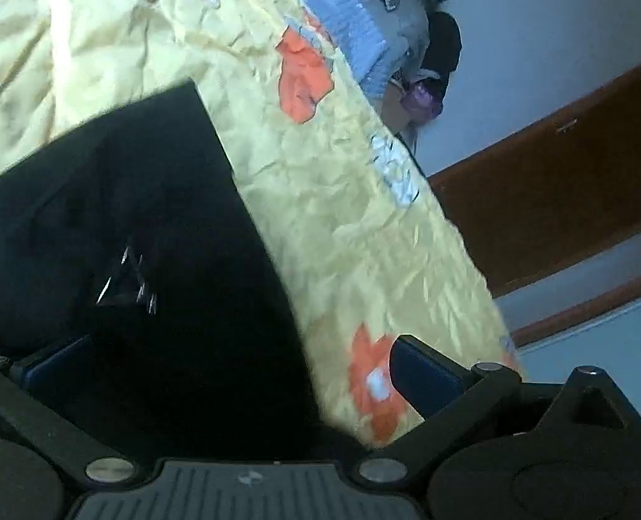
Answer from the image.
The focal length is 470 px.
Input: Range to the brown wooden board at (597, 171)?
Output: About 210.6 cm.
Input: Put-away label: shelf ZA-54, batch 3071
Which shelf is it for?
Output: Shelf ZA-54
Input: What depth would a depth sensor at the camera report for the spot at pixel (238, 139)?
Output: About 32.5 cm.
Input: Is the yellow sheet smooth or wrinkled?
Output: Wrinkled
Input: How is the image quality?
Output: Dim and slightly blurry
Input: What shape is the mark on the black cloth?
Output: Triangle
